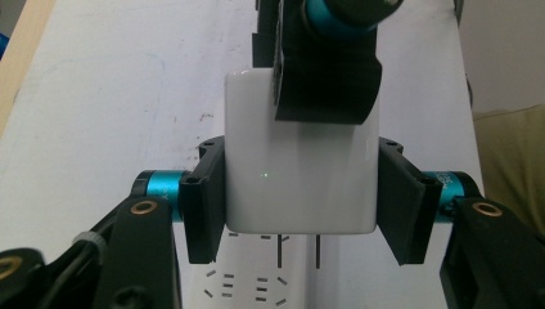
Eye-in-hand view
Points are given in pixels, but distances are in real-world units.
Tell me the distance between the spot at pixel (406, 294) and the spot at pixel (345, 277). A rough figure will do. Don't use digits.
Four centimetres
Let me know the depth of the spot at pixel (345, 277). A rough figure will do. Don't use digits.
Twenty-one centimetres
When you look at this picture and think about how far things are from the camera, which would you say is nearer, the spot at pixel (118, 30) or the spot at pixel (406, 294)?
The spot at pixel (406, 294)
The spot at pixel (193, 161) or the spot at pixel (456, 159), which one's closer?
The spot at pixel (456, 159)
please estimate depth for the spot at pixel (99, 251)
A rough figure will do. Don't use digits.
Seven centimetres
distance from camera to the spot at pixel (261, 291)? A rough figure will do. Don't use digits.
Nineteen centimetres
